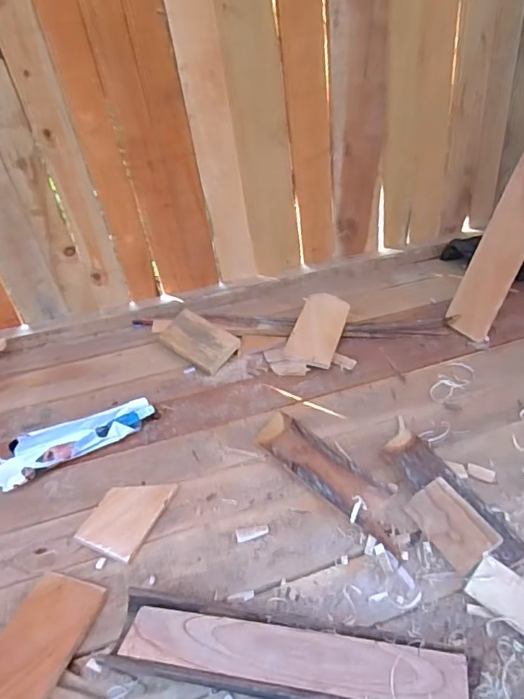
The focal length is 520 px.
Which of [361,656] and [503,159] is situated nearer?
[361,656]

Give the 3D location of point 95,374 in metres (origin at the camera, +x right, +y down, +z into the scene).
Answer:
(-0.344, 0.052, 1.079)

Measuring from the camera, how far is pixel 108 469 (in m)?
0.87

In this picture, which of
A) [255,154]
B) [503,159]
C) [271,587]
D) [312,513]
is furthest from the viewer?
[503,159]

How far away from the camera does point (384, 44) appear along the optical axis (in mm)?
1093

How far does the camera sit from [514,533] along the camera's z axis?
2.438 ft

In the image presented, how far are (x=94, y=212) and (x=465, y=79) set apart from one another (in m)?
0.89

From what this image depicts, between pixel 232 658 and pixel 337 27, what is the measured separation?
1100mm

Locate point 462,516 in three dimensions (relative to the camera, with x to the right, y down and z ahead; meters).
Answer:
(0.283, 0.236, 0.735)

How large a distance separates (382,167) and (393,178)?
0.05 metres

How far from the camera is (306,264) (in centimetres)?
132.1

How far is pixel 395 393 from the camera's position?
3.248 feet

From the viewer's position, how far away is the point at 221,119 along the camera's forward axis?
1052mm

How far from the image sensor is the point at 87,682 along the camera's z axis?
630mm

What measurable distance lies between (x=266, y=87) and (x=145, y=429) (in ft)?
2.37

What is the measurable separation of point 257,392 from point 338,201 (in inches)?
21.23

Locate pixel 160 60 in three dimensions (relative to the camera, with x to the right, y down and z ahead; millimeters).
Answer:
(-185, -529, 954)

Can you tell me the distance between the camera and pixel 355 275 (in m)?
1.27

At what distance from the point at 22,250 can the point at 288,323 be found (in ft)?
1.86

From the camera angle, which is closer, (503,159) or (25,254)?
(25,254)

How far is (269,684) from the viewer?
573 mm

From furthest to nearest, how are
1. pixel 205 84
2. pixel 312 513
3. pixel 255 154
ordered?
pixel 255 154 → pixel 205 84 → pixel 312 513
